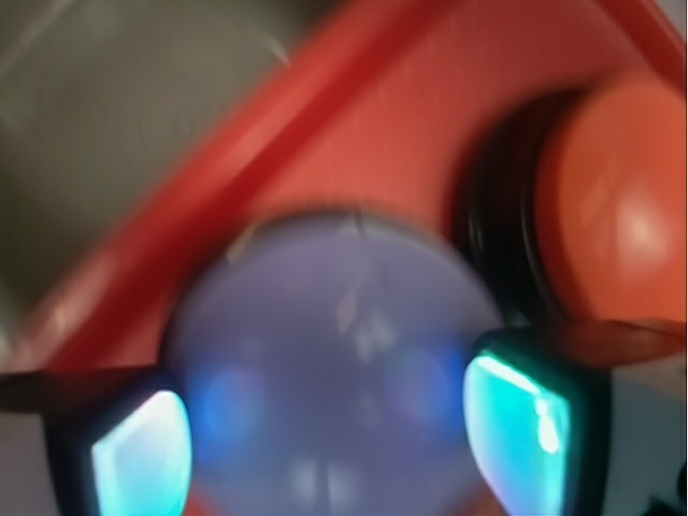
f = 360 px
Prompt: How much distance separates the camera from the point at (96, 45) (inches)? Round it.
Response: 4

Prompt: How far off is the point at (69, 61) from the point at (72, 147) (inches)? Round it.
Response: 1

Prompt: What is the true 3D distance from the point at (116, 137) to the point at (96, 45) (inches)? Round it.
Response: 1

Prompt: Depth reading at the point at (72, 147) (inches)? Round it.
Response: 4

